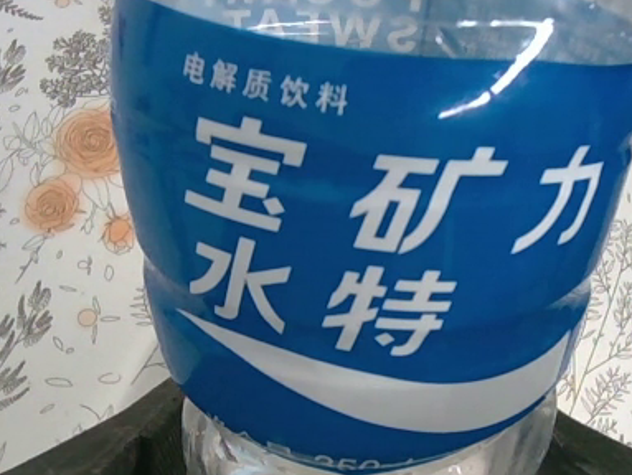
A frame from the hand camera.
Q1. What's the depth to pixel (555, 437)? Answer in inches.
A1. It's about 3.7 in away.

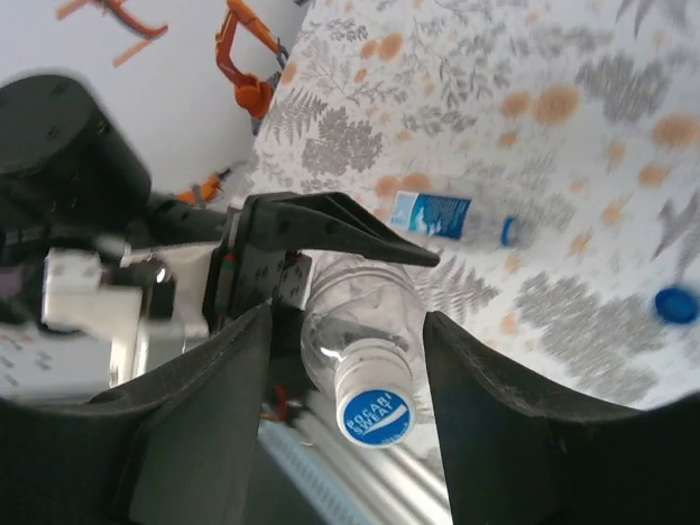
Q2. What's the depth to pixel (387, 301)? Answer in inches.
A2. It's about 8.1 in away.

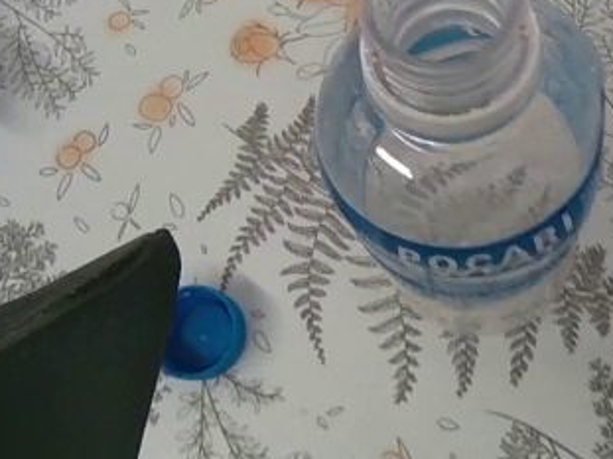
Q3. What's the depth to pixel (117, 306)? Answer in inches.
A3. It's about 5.1 in away.

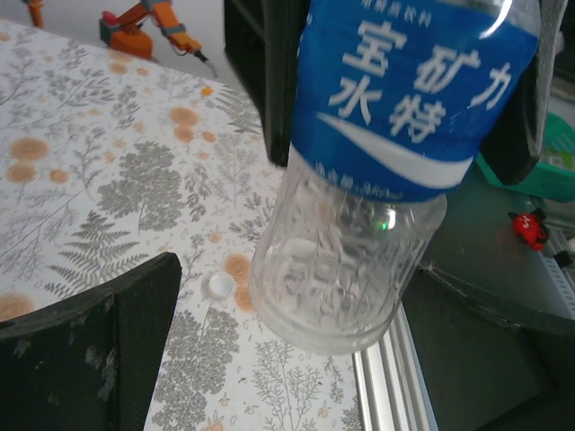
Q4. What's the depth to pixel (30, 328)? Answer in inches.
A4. It's about 2.8 in away.

